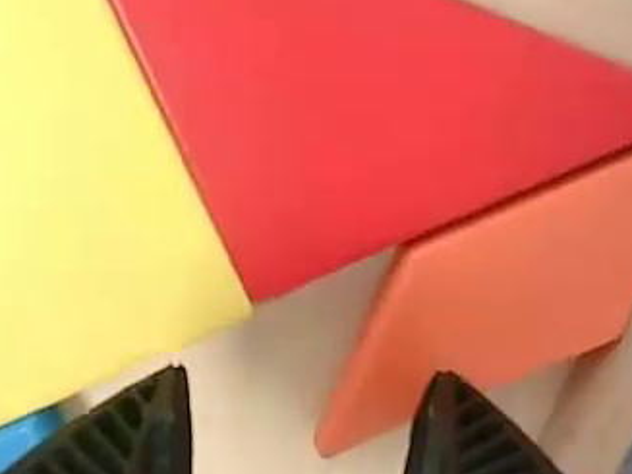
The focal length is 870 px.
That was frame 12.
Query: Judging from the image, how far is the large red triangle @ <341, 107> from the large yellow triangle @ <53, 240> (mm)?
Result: approx. 44 millimeters
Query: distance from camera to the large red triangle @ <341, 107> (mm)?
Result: approx. 119 millimeters
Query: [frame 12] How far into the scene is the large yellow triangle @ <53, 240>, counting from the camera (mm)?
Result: approx. 121 millimeters
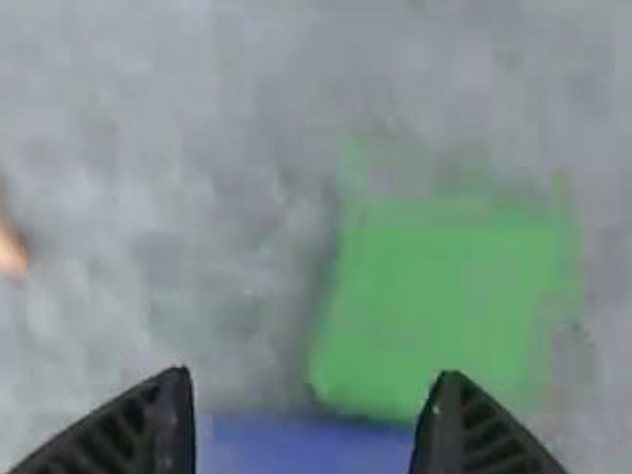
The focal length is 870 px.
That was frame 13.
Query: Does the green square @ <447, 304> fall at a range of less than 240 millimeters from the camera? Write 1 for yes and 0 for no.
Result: 1
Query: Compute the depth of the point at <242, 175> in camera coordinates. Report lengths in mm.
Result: approx. 144 millimeters
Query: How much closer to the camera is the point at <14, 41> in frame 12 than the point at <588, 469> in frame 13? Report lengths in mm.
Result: 46 millimeters
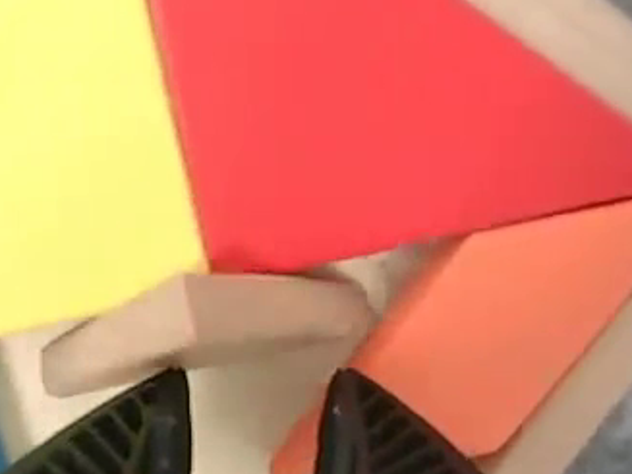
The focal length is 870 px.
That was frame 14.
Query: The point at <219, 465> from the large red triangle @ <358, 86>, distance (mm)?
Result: approx. 63 millimeters
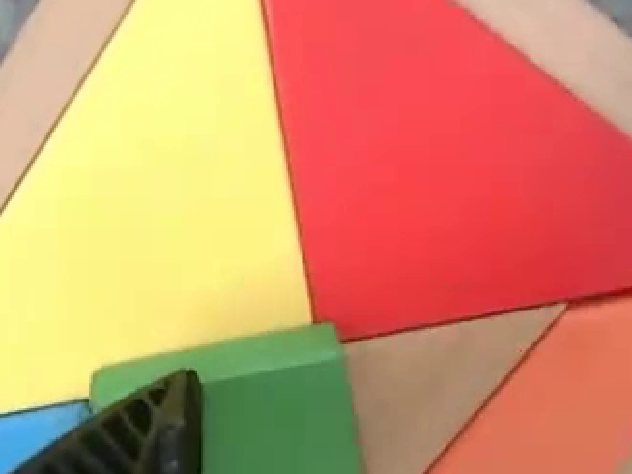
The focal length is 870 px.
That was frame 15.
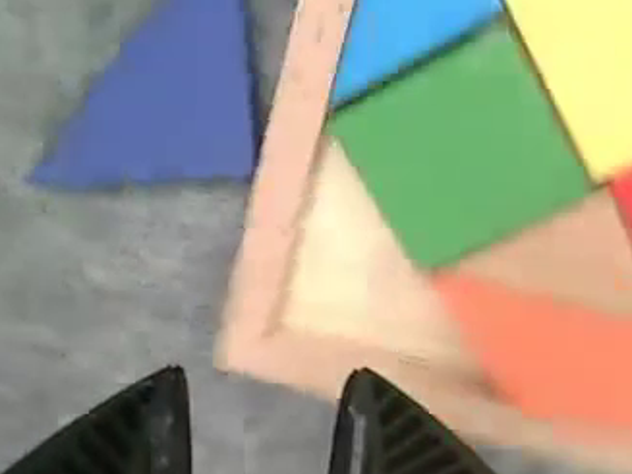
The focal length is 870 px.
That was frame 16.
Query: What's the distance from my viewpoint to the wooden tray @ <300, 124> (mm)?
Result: approx. 166 millimeters
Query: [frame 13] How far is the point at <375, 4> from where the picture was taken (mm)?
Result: approx. 145 millimeters
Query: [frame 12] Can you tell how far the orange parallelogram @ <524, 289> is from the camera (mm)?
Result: approx. 128 millimeters
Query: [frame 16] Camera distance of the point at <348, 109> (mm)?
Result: approx. 163 millimeters
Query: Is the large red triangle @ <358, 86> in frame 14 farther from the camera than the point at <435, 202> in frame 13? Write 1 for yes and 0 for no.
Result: 0
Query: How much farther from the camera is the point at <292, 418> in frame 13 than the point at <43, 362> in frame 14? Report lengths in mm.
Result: 24 millimeters
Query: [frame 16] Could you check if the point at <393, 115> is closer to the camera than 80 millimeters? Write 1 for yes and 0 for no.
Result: 0
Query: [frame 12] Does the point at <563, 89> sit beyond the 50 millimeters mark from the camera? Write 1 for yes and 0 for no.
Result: 1
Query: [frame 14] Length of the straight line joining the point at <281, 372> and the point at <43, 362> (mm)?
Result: approx. 36 millimeters
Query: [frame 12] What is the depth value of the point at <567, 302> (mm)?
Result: approx. 129 millimeters
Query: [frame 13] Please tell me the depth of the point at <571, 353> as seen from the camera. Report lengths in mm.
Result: approx. 158 millimeters
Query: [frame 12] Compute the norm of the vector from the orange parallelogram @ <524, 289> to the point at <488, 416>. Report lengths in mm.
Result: approx. 22 millimeters
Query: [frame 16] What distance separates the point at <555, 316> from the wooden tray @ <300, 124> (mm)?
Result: approx. 64 millimeters
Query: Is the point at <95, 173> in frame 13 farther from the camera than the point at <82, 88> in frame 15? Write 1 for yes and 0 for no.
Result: 1
